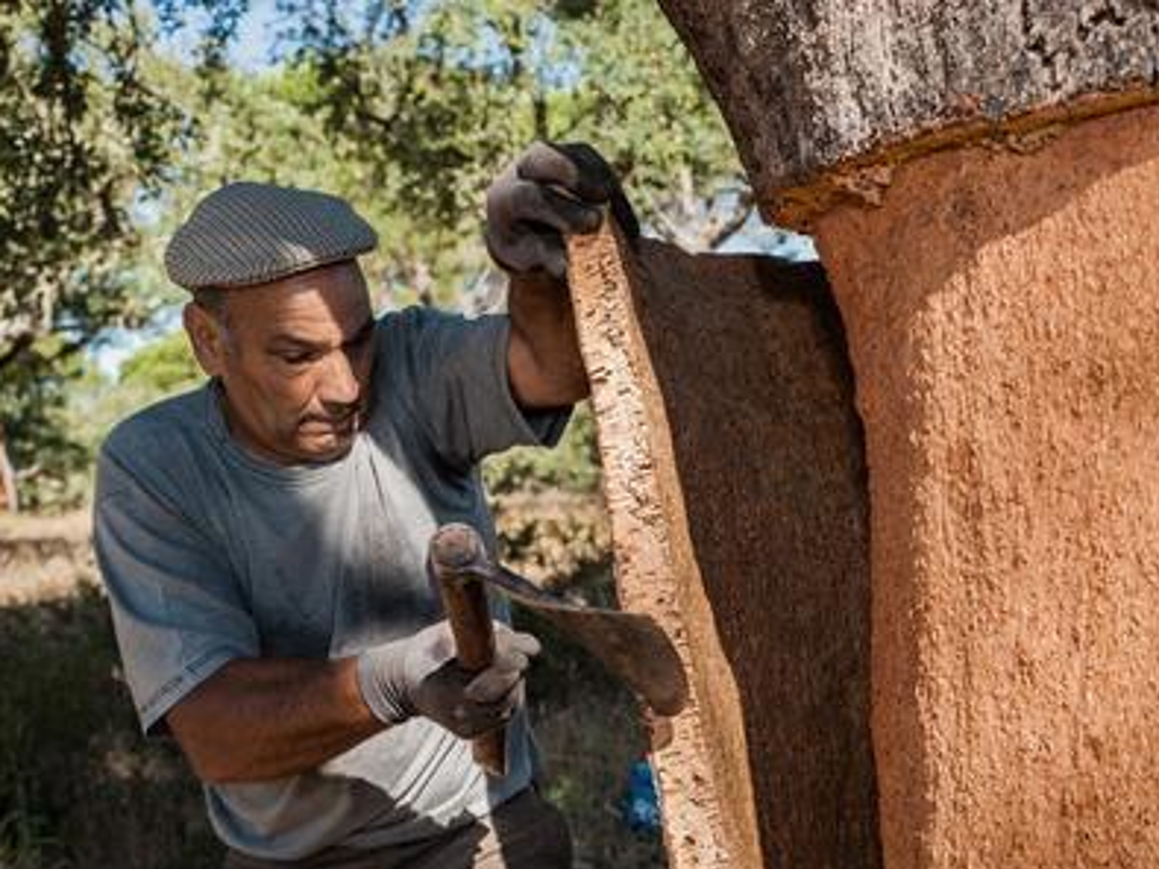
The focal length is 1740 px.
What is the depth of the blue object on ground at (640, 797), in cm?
509.4
